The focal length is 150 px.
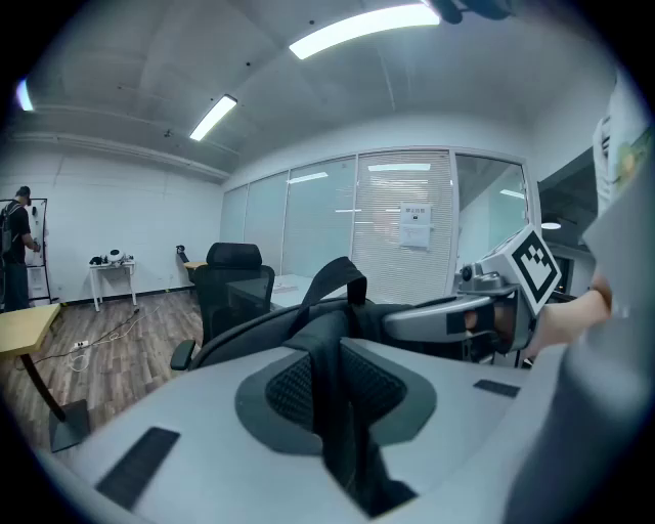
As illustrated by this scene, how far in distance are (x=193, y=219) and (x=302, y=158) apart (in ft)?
8.93

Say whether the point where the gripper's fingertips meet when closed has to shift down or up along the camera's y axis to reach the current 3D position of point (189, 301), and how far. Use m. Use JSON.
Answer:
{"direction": "down", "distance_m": 0.702}

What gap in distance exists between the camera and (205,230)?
297.5 cm

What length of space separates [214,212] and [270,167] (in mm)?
1917

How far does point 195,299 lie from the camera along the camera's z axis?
8.078 feet

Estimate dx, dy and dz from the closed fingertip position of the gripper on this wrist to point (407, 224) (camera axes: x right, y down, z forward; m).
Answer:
(0.829, -0.440, 1.364)

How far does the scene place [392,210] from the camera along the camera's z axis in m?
1.55

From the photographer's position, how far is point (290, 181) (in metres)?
2.20

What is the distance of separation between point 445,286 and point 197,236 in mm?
4426

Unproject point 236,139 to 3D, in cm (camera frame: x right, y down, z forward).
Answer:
(-203.1, -275.3, 263.5)

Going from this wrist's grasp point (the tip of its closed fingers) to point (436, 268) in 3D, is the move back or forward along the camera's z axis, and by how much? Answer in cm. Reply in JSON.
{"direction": "forward", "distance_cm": 124.6}

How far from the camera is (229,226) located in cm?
302.1

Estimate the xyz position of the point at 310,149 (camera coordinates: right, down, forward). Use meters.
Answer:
(-0.249, -1.676, 2.005)

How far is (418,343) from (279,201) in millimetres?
2549

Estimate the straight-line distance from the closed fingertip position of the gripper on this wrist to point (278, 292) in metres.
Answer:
1.25

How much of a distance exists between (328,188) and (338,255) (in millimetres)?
885

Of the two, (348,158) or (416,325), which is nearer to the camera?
(416,325)

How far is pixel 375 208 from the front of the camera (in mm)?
1637

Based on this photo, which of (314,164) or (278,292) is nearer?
(278,292)

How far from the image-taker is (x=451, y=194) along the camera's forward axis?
4.085 ft

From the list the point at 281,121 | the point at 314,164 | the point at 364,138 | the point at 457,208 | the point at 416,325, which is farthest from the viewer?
the point at 281,121

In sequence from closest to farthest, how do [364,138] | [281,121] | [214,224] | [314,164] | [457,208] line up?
1. [457,208]
2. [364,138]
3. [314,164]
4. [281,121]
5. [214,224]

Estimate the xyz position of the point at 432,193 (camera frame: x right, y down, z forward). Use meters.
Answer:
(1.086, -0.703, 1.339)

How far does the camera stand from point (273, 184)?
236.6 centimetres

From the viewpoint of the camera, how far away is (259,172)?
2.53 m

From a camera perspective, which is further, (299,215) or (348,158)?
(299,215)

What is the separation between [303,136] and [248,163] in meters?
1.44
